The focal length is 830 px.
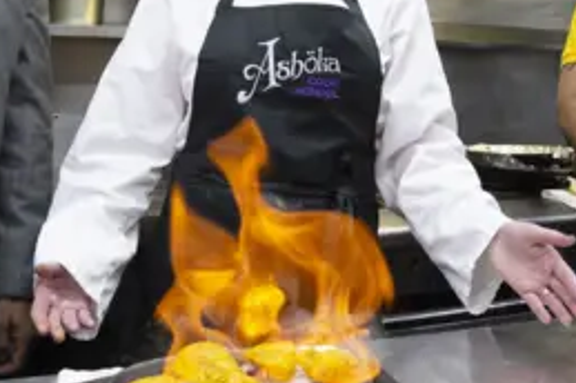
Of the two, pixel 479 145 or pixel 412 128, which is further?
pixel 479 145

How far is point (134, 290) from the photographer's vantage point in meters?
2.06

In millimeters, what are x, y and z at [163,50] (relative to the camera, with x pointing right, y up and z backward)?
(-238, 269, -1547)

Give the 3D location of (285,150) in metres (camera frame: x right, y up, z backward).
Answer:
(-0.01, 0.08, -1.55)

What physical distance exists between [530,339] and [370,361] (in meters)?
0.43

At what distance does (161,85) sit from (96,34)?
128 centimetres

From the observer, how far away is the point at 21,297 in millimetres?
1455

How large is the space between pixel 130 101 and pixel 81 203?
0.22 meters

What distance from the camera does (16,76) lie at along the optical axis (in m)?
1.54

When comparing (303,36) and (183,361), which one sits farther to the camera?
(303,36)

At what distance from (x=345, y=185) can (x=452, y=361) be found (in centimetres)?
40

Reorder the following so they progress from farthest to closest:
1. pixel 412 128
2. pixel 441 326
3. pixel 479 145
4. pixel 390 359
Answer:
pixel 479 145 → pixel 441 326 → pixel 412 128 → pixel 390 359

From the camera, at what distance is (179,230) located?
163 cm

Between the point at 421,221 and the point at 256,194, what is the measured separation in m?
0.30

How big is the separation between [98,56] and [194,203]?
151cm

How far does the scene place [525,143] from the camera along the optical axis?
12.7 ft

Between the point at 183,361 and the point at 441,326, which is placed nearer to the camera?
the point at 183,361

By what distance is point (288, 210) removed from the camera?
156 cm

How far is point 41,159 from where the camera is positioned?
61.2 inches

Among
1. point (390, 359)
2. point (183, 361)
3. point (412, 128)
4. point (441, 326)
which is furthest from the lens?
point (441, 326)

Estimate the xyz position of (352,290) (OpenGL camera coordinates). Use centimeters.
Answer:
(12, -19, -165)

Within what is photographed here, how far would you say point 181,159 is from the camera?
1605 mm

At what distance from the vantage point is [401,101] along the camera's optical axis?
1.59m
